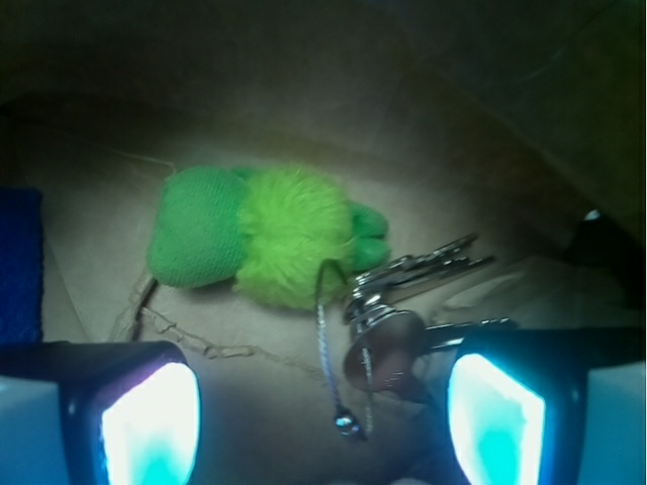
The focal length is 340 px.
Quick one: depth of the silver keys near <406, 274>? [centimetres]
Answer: 11.2
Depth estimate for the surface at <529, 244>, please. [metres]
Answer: 0.119
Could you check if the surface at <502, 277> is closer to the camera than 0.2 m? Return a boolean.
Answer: True
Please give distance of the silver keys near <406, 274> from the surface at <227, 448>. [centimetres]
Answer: 8.3
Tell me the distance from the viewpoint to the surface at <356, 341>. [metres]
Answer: 0.112
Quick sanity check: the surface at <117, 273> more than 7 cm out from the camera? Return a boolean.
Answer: True
